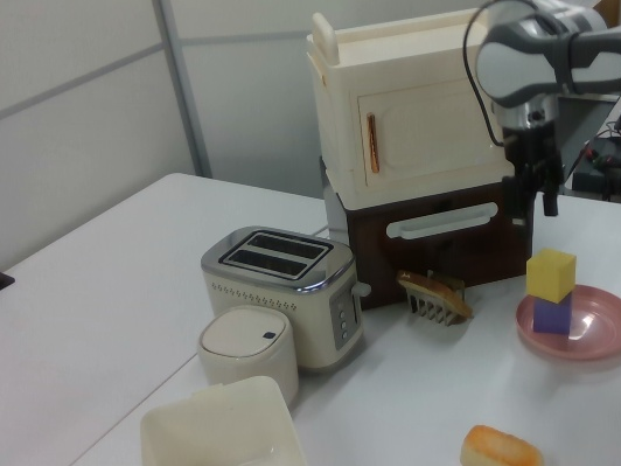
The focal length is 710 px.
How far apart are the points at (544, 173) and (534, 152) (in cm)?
5.9
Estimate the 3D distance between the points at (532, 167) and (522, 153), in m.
0.031
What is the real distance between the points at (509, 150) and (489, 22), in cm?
17.9
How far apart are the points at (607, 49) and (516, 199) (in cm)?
30.1
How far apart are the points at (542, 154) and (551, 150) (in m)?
0.018
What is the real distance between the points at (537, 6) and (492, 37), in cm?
11.0
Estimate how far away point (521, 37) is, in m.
0.827
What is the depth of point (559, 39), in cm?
78.8
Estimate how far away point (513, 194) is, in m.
1.013
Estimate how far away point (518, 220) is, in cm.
104.1
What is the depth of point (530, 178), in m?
1.030
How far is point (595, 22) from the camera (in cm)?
88.1
